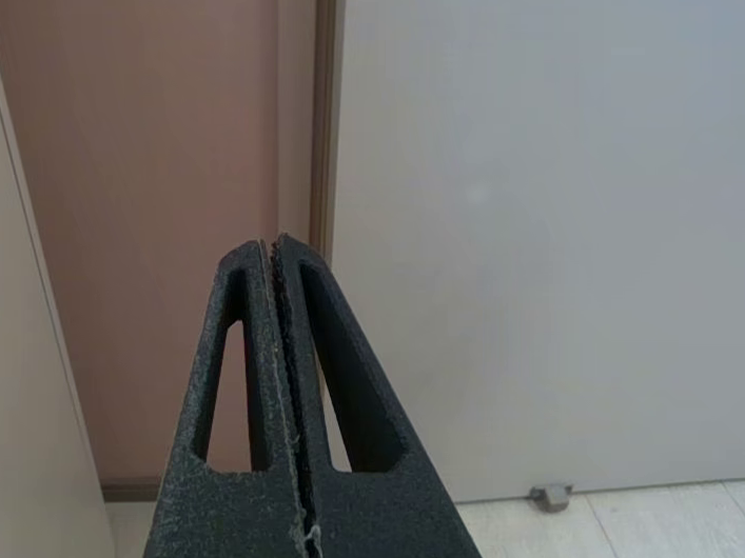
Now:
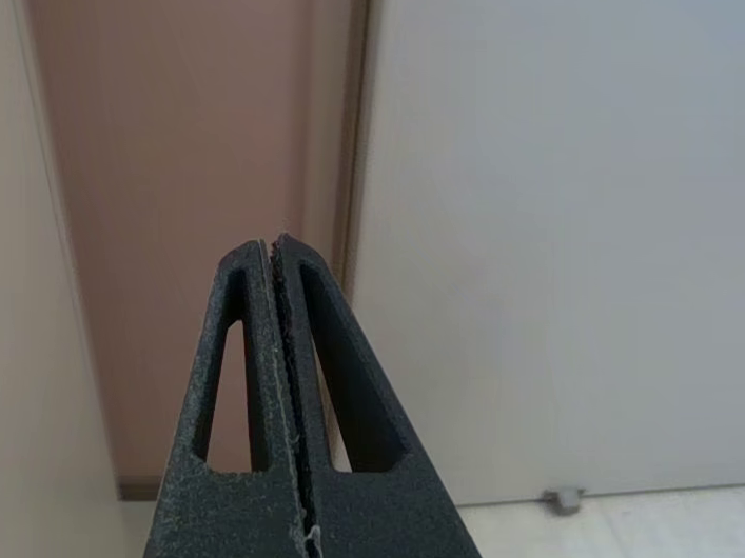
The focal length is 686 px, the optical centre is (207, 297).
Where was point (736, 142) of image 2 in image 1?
[708, 135]
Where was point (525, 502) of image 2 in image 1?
[512, 500]
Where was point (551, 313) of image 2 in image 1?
[530, 309]
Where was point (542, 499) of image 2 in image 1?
[529, 496]
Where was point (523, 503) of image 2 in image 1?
[510, 501]
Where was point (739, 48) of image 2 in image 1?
[707, 41]
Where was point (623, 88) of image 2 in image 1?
[591, 83]
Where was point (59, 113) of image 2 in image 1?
[30, 117]
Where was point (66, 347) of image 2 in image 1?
[40, 350]
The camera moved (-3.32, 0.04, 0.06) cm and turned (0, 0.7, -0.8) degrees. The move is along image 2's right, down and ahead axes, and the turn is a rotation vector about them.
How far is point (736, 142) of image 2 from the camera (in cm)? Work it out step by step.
In image 1: (708, 135)
Lens distortion: too large to triangulate
Estimated depth ~ 60.9 cm
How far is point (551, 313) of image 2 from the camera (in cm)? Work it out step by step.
In image 1: (530, 309)
Lens distortion: small
Corrected for the turn = (530, 309) rotated by (0, -0.7, 0.8) degrees = (520, 313)
Parallax in x = 520 - 551 = -31 px
Pixels from centre = 520 - 207 = 313 px
Depth = (focal length * move right - pixels from centre * move ahead) / parallax = (686 * (-3.32) - 313 * 0.06) / (-31) = (-2277.52 - 18.78) / (-31) = -2296.3 / (-31) = 74.1 cm
